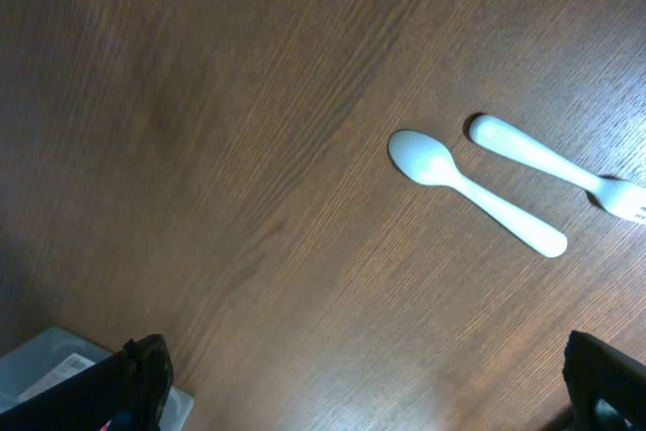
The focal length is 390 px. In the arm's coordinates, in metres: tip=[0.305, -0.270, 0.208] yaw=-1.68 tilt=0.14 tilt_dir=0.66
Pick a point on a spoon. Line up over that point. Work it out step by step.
Spoon: pixel (421, 156)
Going straight down, the gripper lands at: (386, 169)
Gap right in the picture ≈ 0.025 m
Gap up in the picture ≈ 0.013 m
Picture right, in the arm's axes = (cos(yaw), sin(yaw)) = (cos(-1.68), sin(-1.68)) = (-0.109, -0.994)
Picture up, in the arm's axes = (-sin(yaw), cos(yaw)) = (0.994, -0.109)
Move = gap right × picture right + gap up × picture up = 0.025 × (-0.109, -0.994) + 0.013 × (0.994, -0.109) = (0.010, -0.026) m
New position = tip + move = (0.305, -0.270) + (0.010, -0.026) = (0.315, -0.296) m
Length of the move = √(0.010² + (-0.026)²) = 0.028 m
Lined up to begin with (within 0.02 m)? 0.028 ≥ 0.02, so no
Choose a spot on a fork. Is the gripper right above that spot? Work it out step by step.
Fork: pixel (626, 199)
Going straight down, the gripper lands at: (386, 169)
Gap right in the picture ≈ 0.173 m
Gap up in the picture ≈ -0.014 m
Picture right, in the arm's axes = (cos(yaw), sin(yaw)) = (cos(-1.68), sin(-1.68)) = (-0.109, -0.994)
Picture up, in the arm's axes = (-sin(yaw), cos(yaw)) = (0.994, -0.109)
Move = gap right × picture right + gap up × picture up = 0.173 × (-0.109, -0.994) + (-0.014) × (0.994, -0.109) = (-0.033, -0.170) m
New position = tip + move = (0.305, -0.270) + (-0.033, -0.170) = (0.272, -0.440) m
Length of the move = √((-0.033)² + (-0.170)²) = 0.173 m
Lined up (within 0.02 m)? 0.173 ≥ 0.02, so no
